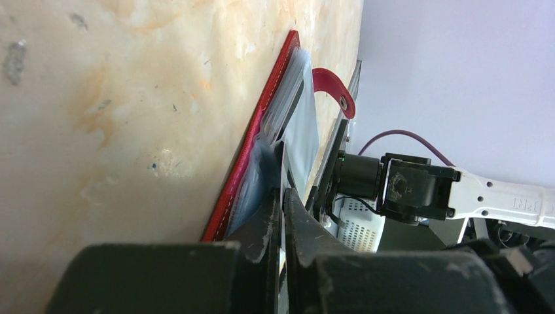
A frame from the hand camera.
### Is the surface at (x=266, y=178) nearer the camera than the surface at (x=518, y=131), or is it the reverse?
surface at (x=266, y=178)

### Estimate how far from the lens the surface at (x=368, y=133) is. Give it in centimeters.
74.2

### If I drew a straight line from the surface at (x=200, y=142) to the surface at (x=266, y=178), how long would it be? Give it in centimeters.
4.7

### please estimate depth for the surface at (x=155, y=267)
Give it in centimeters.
3.2

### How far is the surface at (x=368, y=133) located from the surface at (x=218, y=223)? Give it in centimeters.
68.8

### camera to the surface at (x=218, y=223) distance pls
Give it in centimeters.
10.6

